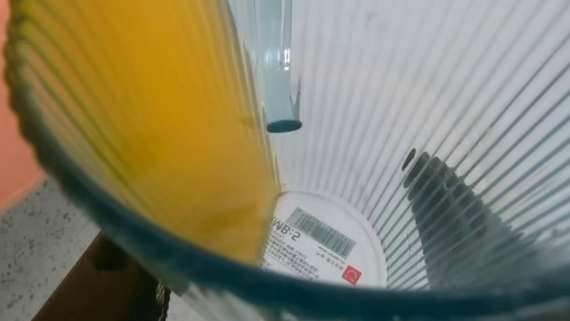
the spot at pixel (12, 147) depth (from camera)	9.6 cm
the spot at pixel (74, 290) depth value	7.0 cm
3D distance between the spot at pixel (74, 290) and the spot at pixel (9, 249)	12.9 cm
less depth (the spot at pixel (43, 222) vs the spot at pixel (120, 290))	the spot at pixel (120, 290)
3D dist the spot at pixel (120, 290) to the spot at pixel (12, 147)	5.6 cm
